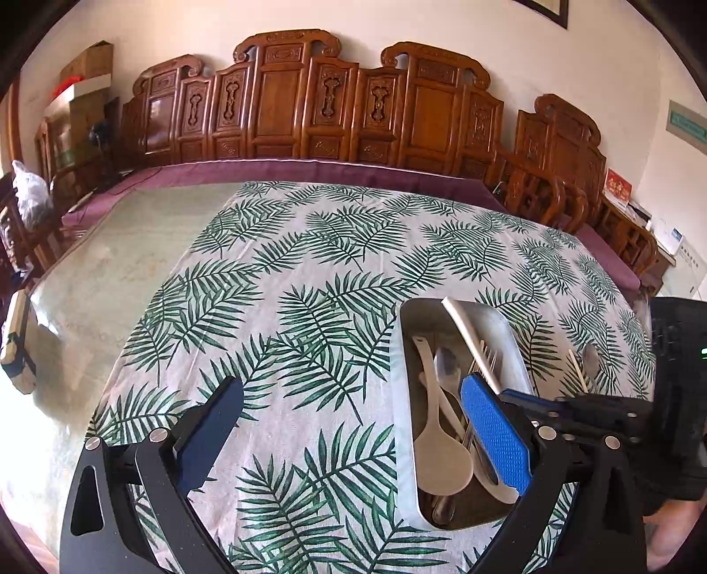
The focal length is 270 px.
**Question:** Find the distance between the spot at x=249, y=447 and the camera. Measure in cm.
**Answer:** 19.2 centimeters.

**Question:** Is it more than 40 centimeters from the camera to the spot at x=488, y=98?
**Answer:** Yes.

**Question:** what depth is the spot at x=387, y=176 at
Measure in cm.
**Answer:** 97.4 centimeters.

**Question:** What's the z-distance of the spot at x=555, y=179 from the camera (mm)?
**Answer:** 625 millimeters.

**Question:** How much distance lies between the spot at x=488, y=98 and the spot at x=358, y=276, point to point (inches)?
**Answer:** 48.4 inches.

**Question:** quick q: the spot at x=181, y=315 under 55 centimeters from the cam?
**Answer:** Yes.

